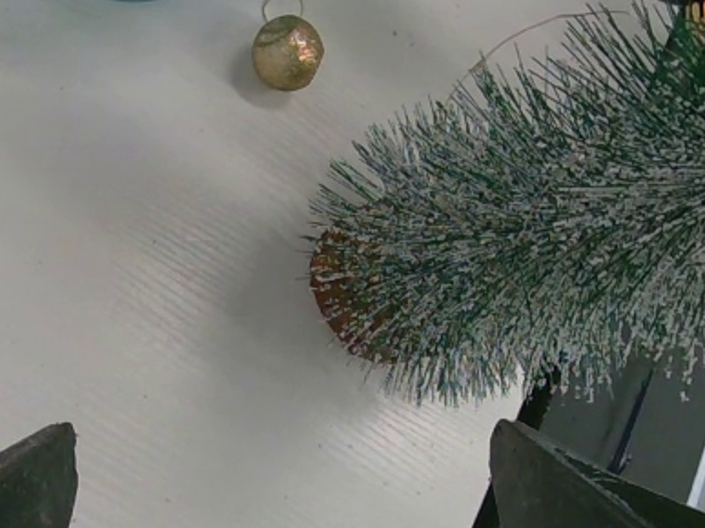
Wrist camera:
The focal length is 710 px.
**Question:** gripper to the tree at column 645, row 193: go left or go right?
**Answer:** right

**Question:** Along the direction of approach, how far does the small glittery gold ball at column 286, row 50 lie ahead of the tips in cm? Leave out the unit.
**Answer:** 26.8

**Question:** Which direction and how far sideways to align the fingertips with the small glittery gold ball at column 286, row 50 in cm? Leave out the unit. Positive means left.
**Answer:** -0.1

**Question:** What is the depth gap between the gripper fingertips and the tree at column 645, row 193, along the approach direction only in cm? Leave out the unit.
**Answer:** 7.7

